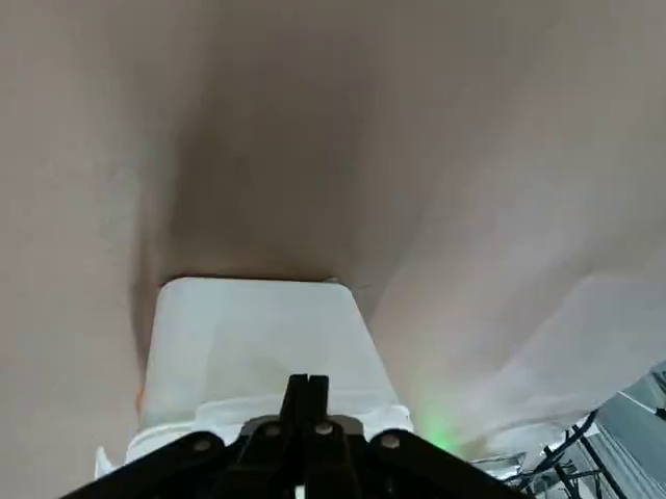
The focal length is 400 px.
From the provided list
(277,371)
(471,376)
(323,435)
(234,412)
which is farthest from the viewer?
(471,376)

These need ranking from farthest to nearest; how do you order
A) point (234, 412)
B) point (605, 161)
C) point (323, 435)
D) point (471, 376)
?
1. point (471, 376)
2. point (605, 161)
3. point (234, 412)
4. point (323, 435)

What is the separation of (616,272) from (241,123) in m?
0.368

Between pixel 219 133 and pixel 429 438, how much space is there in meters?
0.548

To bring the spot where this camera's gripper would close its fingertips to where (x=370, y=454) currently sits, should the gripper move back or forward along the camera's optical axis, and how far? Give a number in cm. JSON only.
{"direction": "back", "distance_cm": 5.3}

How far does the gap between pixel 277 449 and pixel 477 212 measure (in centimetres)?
22.1

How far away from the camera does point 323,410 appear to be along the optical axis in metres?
0.120

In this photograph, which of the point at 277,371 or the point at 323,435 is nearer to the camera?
the point at 323,435

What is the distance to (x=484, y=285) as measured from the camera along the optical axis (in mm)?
339

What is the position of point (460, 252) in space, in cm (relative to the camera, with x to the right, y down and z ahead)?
(9.4, 0.1, 30.0)

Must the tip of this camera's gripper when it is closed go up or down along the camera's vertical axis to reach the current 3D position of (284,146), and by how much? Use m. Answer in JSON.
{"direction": "up", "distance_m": 0.109}

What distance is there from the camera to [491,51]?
19.7cm

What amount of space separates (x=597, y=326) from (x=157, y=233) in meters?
0.465

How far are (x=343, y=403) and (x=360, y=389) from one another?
14mm

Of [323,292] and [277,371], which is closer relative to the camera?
[277,371]

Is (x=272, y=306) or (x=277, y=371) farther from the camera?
(x=272, y=306)

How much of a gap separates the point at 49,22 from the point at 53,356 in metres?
0.223

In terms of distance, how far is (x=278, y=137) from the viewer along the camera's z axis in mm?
204

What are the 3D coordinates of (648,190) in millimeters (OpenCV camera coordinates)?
(237, -46, 301)

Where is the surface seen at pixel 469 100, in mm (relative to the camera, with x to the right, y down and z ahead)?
(72, -81, 214)

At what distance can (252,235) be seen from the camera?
0.244 meters

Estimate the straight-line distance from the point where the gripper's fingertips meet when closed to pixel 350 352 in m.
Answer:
0.082

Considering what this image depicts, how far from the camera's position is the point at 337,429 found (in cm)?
10.6

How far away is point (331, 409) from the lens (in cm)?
20.1

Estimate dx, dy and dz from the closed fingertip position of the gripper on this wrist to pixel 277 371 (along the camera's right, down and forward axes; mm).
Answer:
(-21, 9, 56)

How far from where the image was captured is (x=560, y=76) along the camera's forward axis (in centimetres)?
21.6

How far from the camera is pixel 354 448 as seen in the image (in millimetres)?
106
